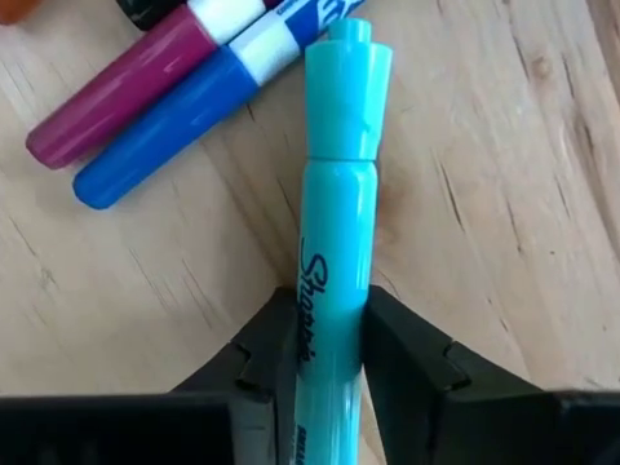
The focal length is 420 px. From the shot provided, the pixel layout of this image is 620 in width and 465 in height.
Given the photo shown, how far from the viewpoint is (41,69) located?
8.6 centimetres

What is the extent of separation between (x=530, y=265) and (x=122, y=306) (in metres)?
0.100

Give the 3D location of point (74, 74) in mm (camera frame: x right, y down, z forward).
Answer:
(-50, -34, 86)

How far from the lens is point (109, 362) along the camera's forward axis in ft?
0.339

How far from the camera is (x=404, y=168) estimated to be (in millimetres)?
97

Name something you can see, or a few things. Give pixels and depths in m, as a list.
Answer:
- teal marker [339,194]: 0.078 m

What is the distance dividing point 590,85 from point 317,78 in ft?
0.209

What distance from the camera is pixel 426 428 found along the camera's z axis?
64 mm

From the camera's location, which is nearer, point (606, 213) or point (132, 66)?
point (132, 66)

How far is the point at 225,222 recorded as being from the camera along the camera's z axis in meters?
0.097

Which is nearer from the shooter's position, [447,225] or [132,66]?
[132,66]

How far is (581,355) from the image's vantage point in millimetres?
112

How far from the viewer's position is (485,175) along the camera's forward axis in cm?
9.8

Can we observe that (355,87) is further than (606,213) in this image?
No

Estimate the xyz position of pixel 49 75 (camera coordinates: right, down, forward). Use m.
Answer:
(-0.055, -0.033, 0.086)

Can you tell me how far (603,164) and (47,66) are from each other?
0.413 feet

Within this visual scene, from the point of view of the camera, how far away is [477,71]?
0.304ft
